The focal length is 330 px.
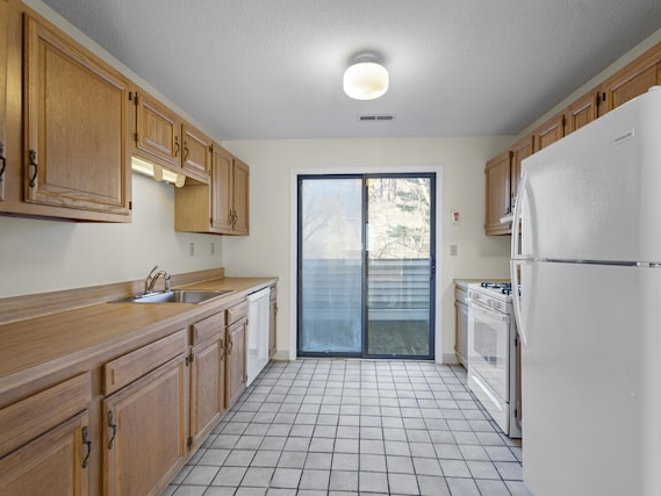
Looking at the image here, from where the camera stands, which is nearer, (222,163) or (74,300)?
(74,300)

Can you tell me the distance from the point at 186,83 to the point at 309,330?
8.82ft

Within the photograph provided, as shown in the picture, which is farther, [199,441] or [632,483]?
[199,441]

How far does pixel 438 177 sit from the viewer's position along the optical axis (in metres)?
3.56

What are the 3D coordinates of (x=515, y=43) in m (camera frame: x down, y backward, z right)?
(-1.21, -1.90, 1.09)

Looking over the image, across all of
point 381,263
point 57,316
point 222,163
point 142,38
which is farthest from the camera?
point 381,263

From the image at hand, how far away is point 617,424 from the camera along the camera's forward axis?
3.30ft

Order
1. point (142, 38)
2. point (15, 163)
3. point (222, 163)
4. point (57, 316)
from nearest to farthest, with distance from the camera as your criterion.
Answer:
point (15, 163), point (57, 316), point (142, 38), point (222, 163)

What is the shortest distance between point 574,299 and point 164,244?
2.74m

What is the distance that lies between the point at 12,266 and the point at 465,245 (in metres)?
3.52

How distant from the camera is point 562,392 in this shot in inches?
50.0

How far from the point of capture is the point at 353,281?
376 centimetres

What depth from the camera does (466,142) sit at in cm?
352

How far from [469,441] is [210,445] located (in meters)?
1.66

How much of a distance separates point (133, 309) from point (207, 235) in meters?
1.67

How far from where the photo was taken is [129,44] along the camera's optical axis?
2.02 meters

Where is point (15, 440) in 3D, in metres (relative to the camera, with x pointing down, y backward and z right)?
(0.52, -0.92, -0.85)

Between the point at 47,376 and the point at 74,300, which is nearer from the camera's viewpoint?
the point at 47,376

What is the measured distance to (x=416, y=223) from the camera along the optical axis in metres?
3.69

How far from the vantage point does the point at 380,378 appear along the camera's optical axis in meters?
3.16

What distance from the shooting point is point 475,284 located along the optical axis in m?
3.03

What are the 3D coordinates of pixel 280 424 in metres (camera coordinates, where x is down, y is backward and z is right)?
(1.25, -2.34, -0.35)

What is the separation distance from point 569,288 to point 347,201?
8.91ft
